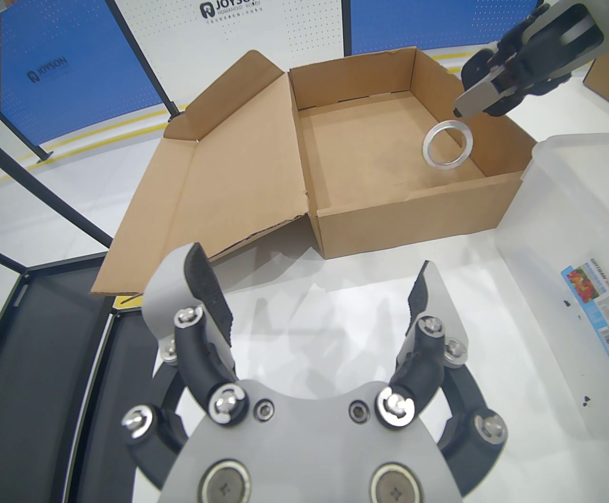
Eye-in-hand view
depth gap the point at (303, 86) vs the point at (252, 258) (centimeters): 10.2
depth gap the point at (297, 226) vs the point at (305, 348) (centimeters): 7.3
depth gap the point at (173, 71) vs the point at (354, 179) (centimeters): 97.8
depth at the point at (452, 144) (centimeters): 28.5
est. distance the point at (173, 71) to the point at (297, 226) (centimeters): 159.6
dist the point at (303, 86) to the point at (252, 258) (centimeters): 29.9
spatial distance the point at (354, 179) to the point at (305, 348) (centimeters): 20.9
